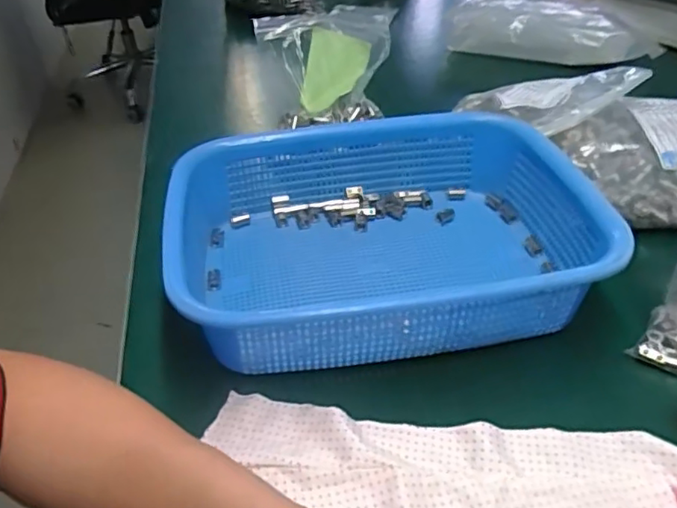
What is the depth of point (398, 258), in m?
0.383
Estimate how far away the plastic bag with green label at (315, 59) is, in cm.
62.0
